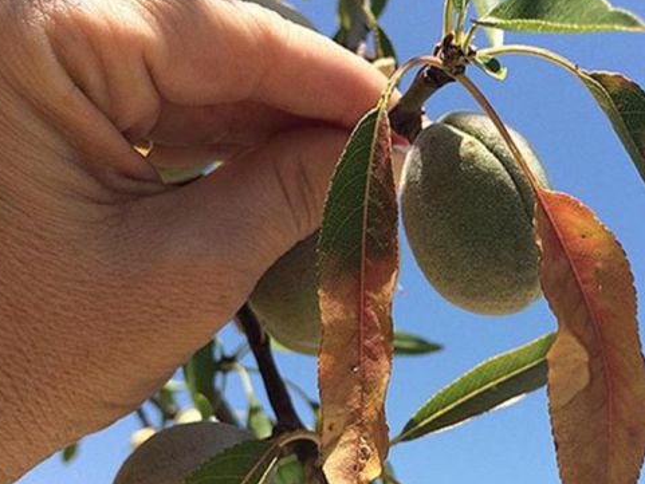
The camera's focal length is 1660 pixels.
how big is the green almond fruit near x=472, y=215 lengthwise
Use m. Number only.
0.043
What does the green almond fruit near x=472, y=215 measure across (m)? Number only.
0.031
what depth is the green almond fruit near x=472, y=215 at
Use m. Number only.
0.344
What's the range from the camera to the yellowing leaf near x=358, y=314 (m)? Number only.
0.278
